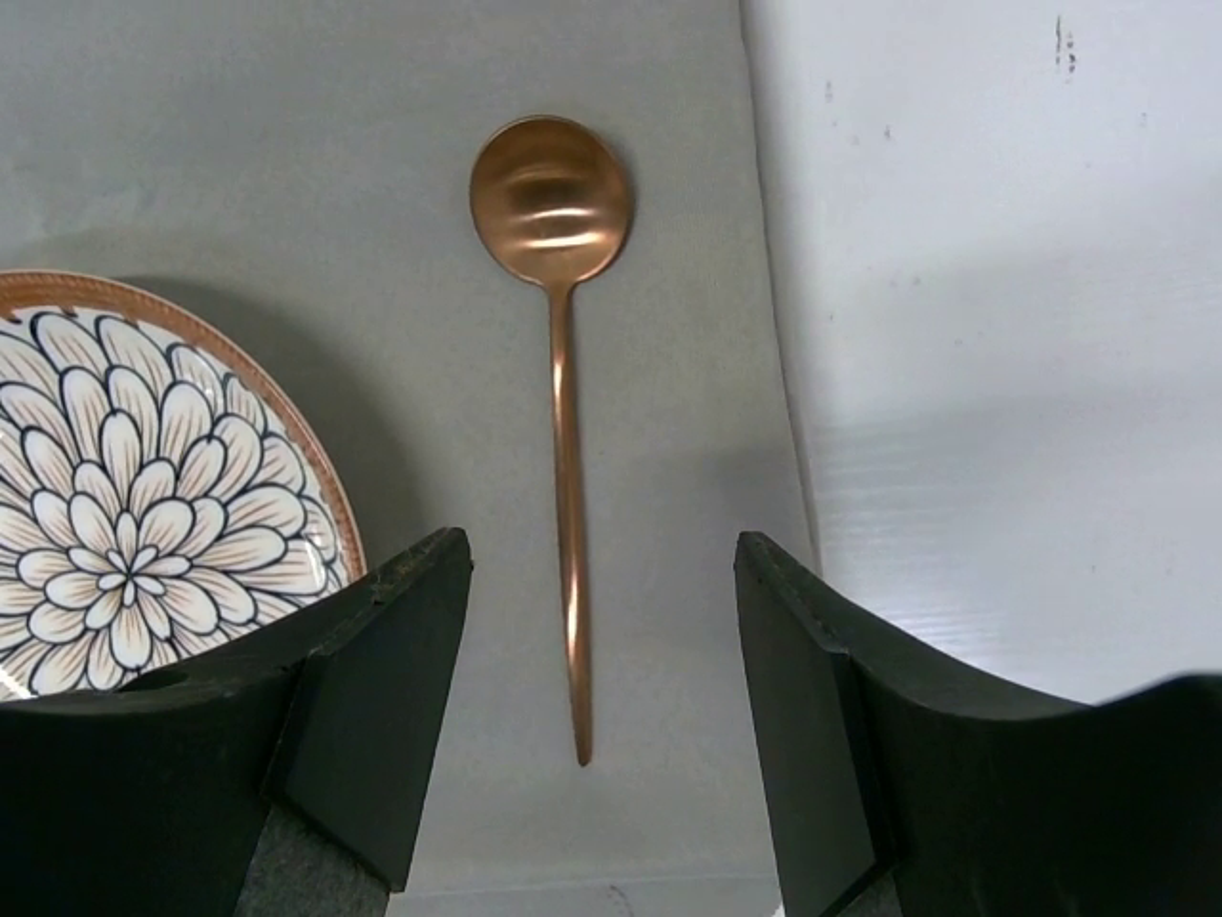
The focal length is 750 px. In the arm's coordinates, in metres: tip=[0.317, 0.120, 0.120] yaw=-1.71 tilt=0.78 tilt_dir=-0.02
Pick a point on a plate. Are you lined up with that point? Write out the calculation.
Plate: at (176, 514)
Where the gripper would land if it went straight down: (650, 479)
Offset right in the picture ~ -0.165 m
Offset up in the picture ~ -0.014 m
Picture right, in the arm's axes = (cos(yaw), sin(yaw)) = (cos(-1.71), sin(-1.71)) = (-0.139, -0.990)
Picture up, in the arm's axes = (-sin(yaw), cos(yaw)) = (0.990, -0.139)
Move = offset right * picture right + offset up * picture up = -0.165 * (-0.139, -0.990) + (-0.014) * (0.990, -0.139) = (0.009, 0.165) m
New position = tip + move = (0.317, 0.120) + (0.009, 0.165) = (0.326, 0.285) m
Distance to move = sqrt(0.009**2 + 0.165**2) = 0.165 m
Lined up (within 0.02 m)? 0.165 >= 0.02, so no
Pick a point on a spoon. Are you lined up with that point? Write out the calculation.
Spoon: at (548, 190)
Where the gripper would land if it went straight down: (650, 479)
Offset right in the picture ~ -0.029 m
Offset up in the picture ~ 0.089 m
Picture right, in the arm's axes = (cos(yaw), sin(yaw)) = (cos(-1.71), sin(-1.71)) = (-0.139, -0.990)
Picture up, in the arm's axes = (-sin(yaw), cos(yaw)) = (0.990, -0.139)
Move = offset right * picture right + offset up * picture up = -0.029 * (-0.139, -0.990) + 0.089 * (0.990, -0.139) = (0.092, 0.016) m
New position = tip + move = (0.317, 0.120) + (0.092, 0.016) = (0.409, 0.136) m
Distance to move = sqrt(0.092**2 + 0.016**2) = 0.093 m
Lined up (within 0.02 m)? 0.093 >= 0.02, so no
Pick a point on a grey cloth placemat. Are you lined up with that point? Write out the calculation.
Grey cloth placemat: at (252, 161)
Where the gripper would land if it went straight down: (650, 479)
Offset right in the picture ~ -0.134 m
Offset up in the picture ~ 0.105 m
Picture right, in the arm's axes = (cos(yaw), sin(yaw)) = (cos(-1.71), sin(-1.71)) = (-0.139, -0.990)
Picture up, in the arm's axes = (-sin(yaw), cos(yaw)) = (0.990, -0.139)
Move = offset right * picture right + offset up * picture up = -0.134 * (-0.139, -0.990) + 0.105 * (0.990, -0.139) = (0.123, 0.118) m
New position = tip + move = (0.317, 0.120) + (0.123, 0.118) = (0.440, 0.238) m
Distance to move = sqrt(0.123**2 + 0.118**2) = 0.170 m
Lined up (within 0.02 m)? 0.170 >= 0.02, so no
